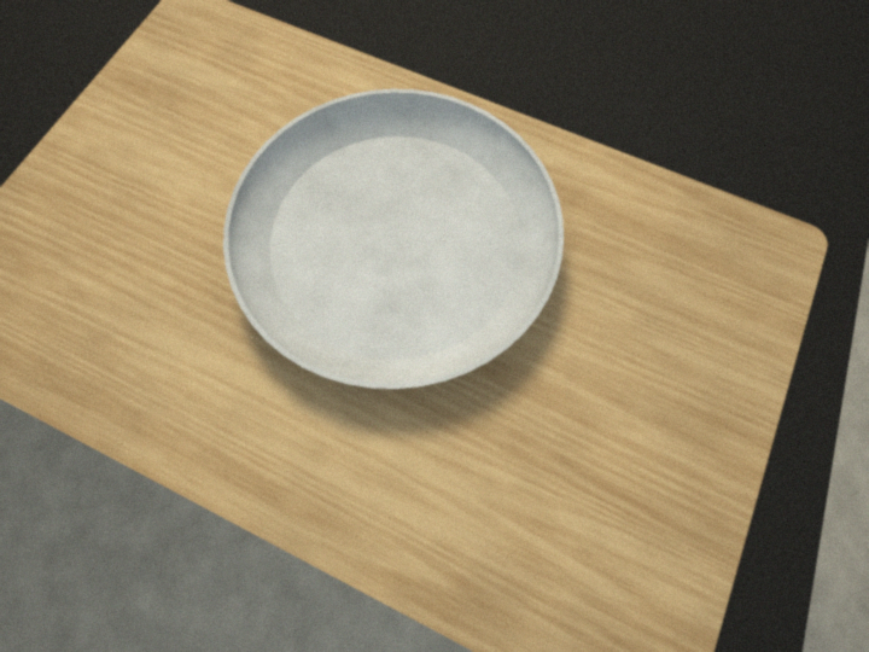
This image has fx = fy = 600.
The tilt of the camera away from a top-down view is 21 degrees.
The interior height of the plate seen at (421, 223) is 2 cm.
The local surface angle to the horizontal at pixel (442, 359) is 34 degrees.
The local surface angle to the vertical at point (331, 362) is 49 degrees.
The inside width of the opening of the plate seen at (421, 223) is 18 cm.
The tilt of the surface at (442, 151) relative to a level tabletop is 1 degree.
